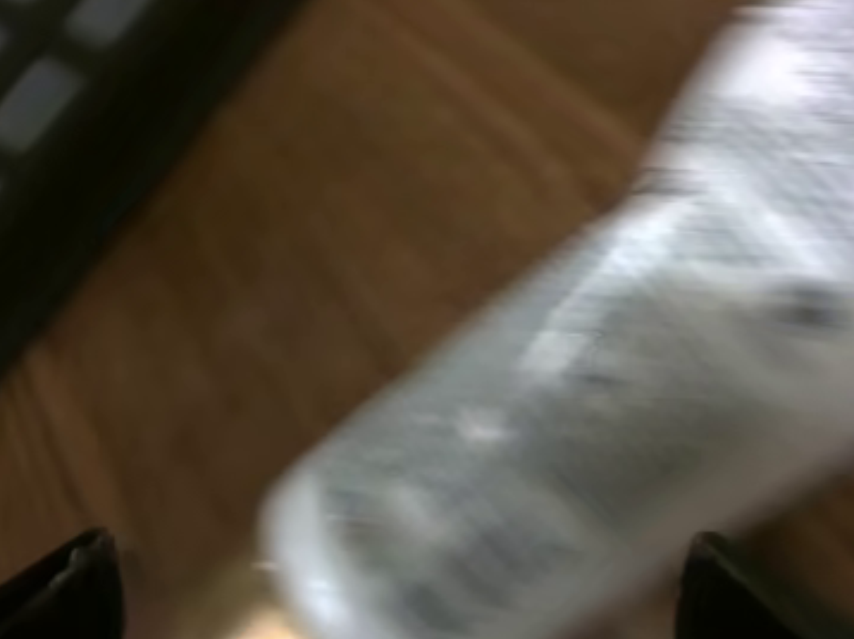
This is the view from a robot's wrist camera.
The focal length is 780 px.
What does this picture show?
It shows a blurry close-up of a silver-white, tube-like object on a brown wooden-looking surface, with a black gridded item in the corner and dark gripper fingertips below.
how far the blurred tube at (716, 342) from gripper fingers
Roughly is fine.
About 5 centimeters.
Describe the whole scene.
A long, shiny silver-white object, blurred and tube-like, lies diagonally across a brown wood-grain surface. A black item with a grid of lighter patches fills the upper left corner. Dark gripper fingertips poke in at the bottom left and bottom right.
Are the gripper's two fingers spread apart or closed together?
Spread apart
